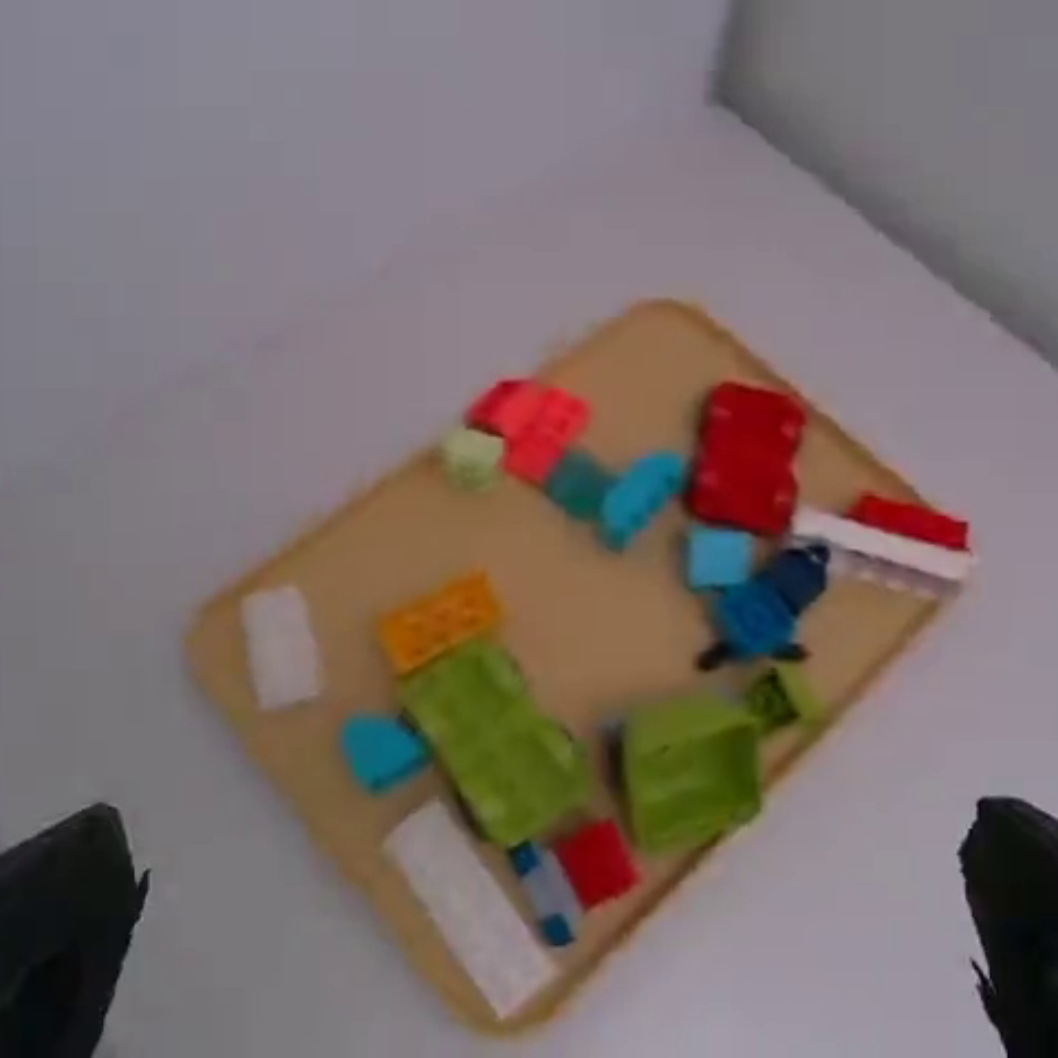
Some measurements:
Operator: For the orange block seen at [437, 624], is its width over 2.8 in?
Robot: no
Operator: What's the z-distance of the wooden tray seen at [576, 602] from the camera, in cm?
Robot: 47.8
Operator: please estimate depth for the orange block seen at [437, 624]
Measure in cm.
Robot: 44.3
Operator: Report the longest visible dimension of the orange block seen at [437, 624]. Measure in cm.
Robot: 6.3
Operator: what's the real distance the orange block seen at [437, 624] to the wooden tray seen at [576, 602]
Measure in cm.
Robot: 8.1
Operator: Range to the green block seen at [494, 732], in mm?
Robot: 420
